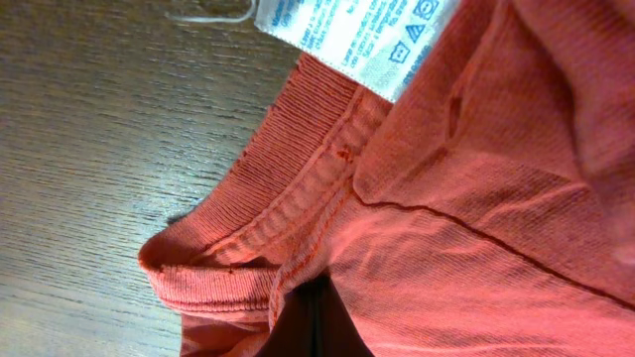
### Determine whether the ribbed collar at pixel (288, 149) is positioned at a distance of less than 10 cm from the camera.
Yes.

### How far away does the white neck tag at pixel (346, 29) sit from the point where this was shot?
Approximately 5.9 cm.

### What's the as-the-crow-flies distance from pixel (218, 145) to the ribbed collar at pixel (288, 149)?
Approximately 2.0 cm.

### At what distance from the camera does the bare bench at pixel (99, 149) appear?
Approximately 9.2 cm.

